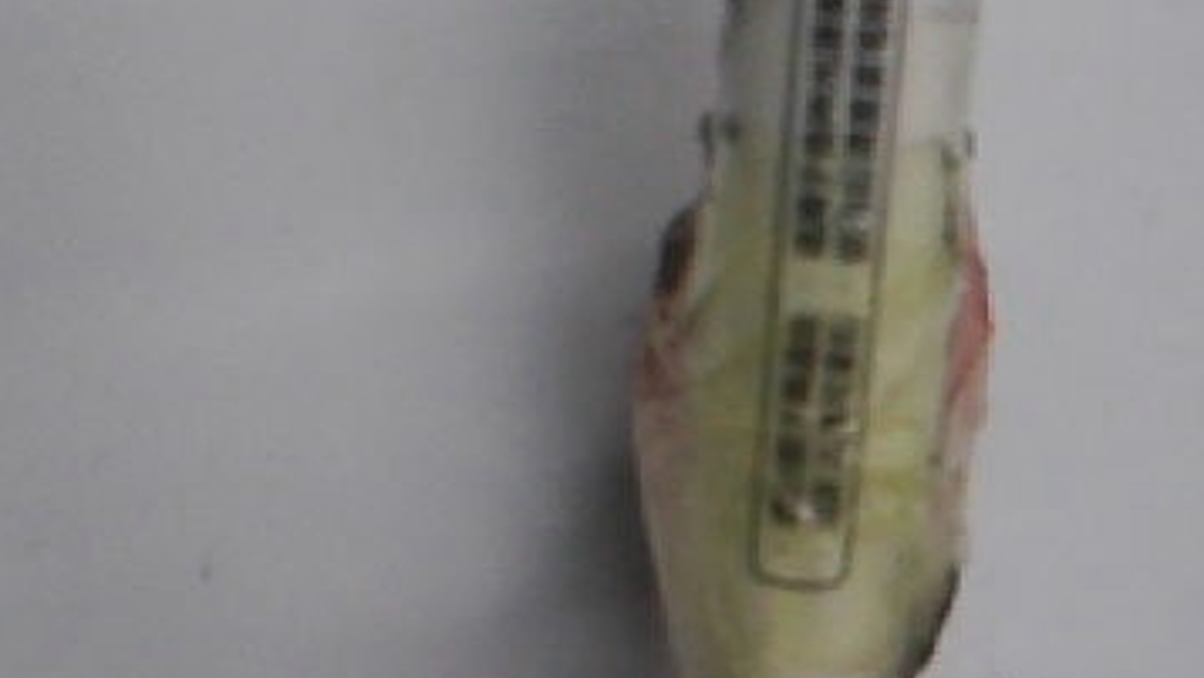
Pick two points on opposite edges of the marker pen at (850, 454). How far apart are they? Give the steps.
Actual size ≈ 2.0 cm
Edge pixels: (636, 426), (970, 470)
Size in the image = sqrt((970 - 636)^2 + (470 - 426)^2) = 337 px
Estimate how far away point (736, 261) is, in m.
0.088
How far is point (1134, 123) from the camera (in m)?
0.140
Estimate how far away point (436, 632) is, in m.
0.136
